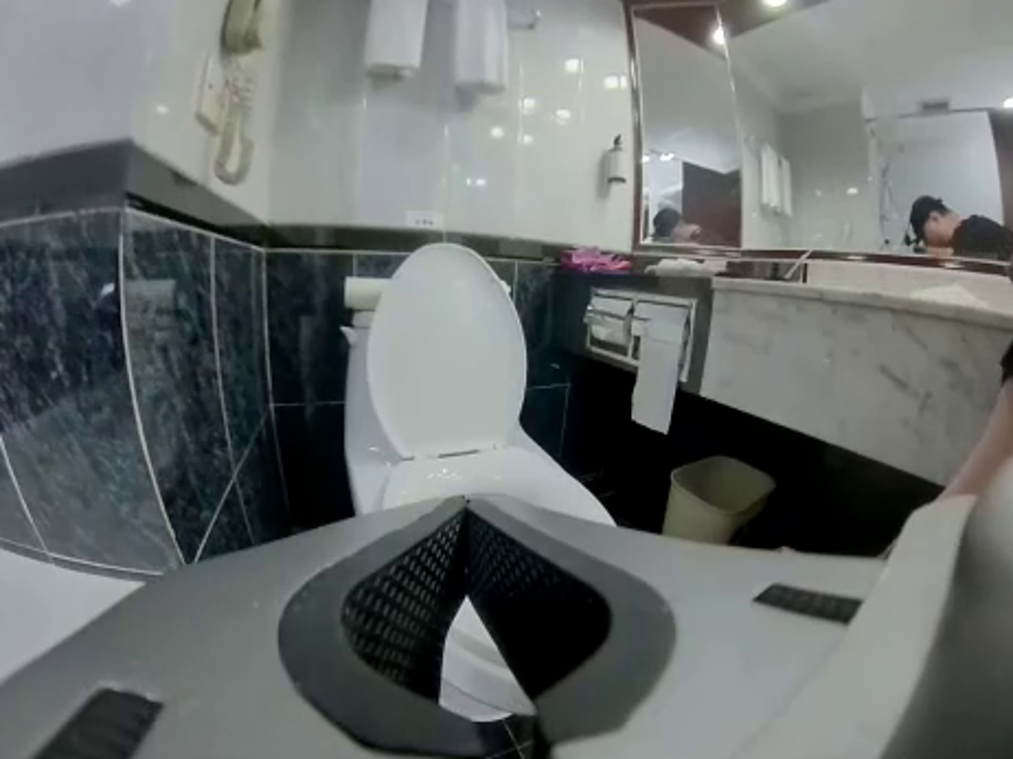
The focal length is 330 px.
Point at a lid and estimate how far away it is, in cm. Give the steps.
Location: (444, 334)
Endpoints: (369, 350), (525, 350)
Apparent size = 525 - 369 = 156 px
True size ≈ 34.9 cm
Distance from the camera = focal length × true size / apparent size = 330 × 34.9 / 156 = 73.8 cm
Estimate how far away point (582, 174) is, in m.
1.01
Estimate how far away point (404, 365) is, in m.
0.67
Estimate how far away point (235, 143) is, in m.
0.37
